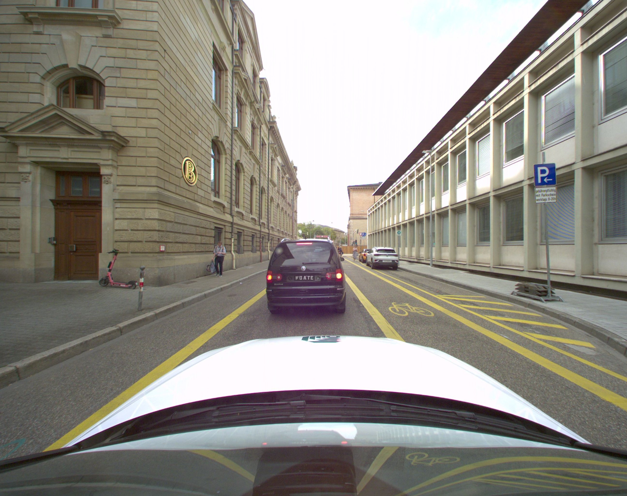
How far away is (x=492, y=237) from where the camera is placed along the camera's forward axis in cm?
1161

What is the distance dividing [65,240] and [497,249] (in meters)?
18.3

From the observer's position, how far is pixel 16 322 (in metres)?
4.26

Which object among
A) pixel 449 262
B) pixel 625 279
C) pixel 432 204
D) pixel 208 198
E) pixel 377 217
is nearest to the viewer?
pixel 625 279

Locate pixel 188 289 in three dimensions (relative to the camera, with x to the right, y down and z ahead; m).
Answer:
(-4.40, 1.45, 7.96)

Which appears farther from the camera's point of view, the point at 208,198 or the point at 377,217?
the point at 377,217

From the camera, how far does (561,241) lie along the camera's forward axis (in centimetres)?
852

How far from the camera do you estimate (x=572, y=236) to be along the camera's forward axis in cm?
791

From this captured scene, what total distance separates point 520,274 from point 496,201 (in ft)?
12.2

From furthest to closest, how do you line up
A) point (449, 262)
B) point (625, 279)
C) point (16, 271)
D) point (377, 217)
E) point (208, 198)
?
point (377, 217) → point (449, 262) → point (208, 198) → point (16, 271) → point (625, 279)

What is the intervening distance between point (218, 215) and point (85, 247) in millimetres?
5636

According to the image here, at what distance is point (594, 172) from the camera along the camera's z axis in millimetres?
7510

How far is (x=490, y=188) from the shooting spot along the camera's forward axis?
11772 millimetres

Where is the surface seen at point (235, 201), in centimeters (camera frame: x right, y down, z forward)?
(-606, -324, 1720)

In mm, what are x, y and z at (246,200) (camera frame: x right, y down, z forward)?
(-5627, -3563, 18577)

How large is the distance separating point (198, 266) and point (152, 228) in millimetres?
3060

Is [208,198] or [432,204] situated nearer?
[208,198]

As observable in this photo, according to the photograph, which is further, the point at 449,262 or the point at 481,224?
the point at 449,262

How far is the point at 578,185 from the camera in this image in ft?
25.2

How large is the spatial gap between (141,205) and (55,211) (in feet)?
10.8

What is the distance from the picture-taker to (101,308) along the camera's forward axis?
17.8 feet

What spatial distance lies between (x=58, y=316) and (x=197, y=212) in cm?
699

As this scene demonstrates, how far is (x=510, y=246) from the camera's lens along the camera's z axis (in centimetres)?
1089
